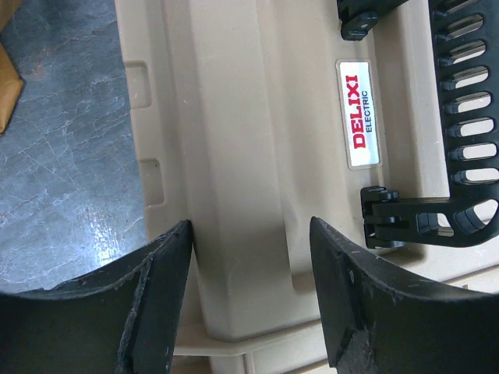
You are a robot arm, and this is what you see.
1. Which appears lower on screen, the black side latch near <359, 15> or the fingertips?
the fingertips
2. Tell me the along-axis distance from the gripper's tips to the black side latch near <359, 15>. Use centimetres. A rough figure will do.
10
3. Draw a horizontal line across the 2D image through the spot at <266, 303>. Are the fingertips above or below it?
above
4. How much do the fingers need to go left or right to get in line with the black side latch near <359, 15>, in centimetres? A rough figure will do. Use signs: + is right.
+6
